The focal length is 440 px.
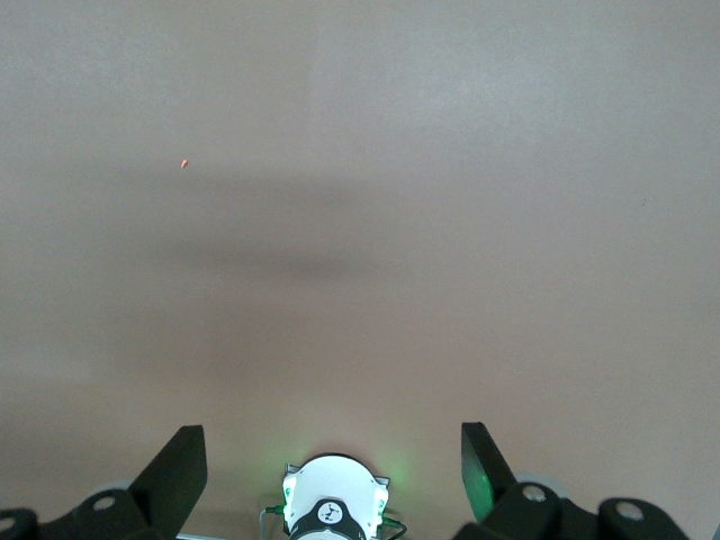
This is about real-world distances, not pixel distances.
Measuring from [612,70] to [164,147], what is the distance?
2.021ft

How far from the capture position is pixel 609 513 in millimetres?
95

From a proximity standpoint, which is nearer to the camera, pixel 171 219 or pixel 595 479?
pixel 171 219

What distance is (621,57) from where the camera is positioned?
548 millimetres

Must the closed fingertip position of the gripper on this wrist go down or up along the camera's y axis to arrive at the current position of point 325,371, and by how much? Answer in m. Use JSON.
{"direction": "down", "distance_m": 0.108}

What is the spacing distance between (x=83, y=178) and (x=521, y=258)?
66.5 centimetres

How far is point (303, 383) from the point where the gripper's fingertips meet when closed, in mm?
599

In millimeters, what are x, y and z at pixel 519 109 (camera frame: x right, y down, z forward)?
(208, -216, 577)

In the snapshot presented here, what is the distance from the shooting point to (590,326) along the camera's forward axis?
672 mm

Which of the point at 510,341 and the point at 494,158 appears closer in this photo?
the point at 494,158

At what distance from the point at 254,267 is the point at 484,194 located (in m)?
0.360

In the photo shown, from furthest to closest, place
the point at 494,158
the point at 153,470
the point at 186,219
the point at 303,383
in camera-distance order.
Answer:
1. the point at 303,383
2. the point at 186,219
3. the point at 494,158
4. the point at 153,470

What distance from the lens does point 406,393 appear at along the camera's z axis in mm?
734

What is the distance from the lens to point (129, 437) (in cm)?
80.8

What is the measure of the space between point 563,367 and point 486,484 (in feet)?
2.154

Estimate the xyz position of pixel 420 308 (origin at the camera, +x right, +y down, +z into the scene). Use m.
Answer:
(0.089, 0.058, 0.682)

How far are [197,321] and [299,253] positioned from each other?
0.700 feet

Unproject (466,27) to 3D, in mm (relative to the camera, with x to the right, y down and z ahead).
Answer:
(131, -310, 548)

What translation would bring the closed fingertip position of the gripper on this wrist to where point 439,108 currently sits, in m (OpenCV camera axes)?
(0.113, -0.279, 0.419)

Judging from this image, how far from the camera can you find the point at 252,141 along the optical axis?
61.3 cm

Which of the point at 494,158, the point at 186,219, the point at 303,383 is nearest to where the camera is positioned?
the point at 494,158

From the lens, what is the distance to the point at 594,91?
563 millimetres

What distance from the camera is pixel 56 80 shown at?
0.604m

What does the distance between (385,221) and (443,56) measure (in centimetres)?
23.0

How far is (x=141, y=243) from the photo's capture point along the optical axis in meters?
0.677

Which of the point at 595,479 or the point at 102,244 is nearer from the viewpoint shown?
the point at 102,244

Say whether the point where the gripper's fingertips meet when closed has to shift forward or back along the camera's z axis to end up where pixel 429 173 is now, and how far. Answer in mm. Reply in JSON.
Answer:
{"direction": "forward", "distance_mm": 449}
